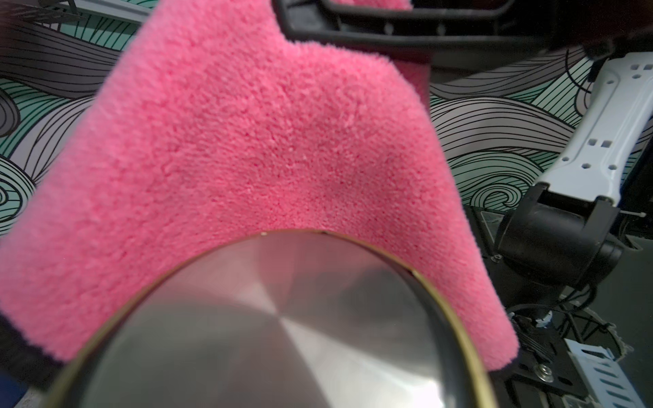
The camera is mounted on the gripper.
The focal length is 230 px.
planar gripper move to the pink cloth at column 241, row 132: left: 24mm, then up: 76mm
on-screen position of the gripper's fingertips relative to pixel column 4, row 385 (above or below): above
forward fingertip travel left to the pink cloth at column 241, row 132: 8mm
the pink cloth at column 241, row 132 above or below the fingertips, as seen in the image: above
